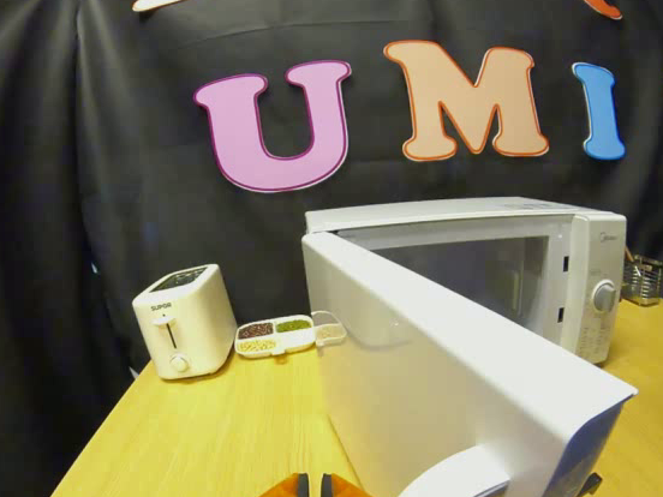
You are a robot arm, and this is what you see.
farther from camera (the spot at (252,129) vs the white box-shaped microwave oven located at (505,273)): the spot at (252,129)
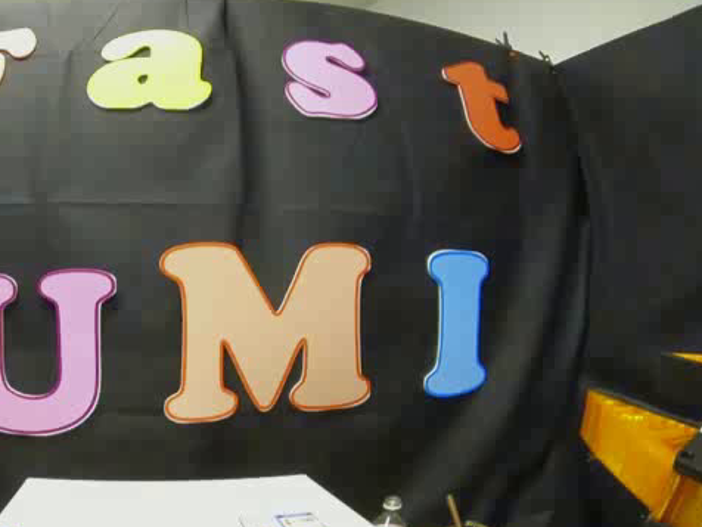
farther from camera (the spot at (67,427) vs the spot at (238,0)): the spot at (238,0)
